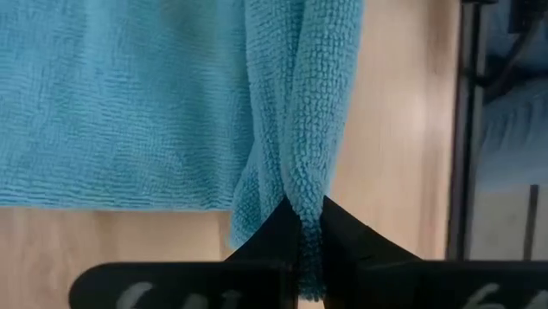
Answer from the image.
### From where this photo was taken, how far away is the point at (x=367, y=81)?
14.6 cm

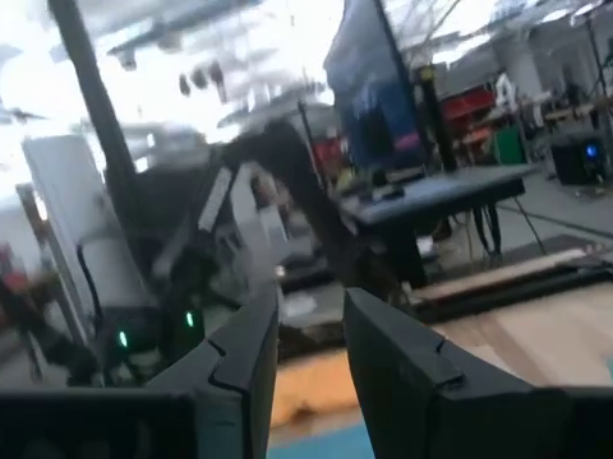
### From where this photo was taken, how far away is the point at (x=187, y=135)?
413.4 cm

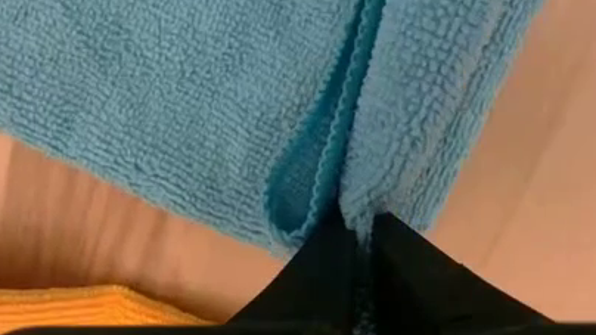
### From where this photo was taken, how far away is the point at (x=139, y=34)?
11.8 cm

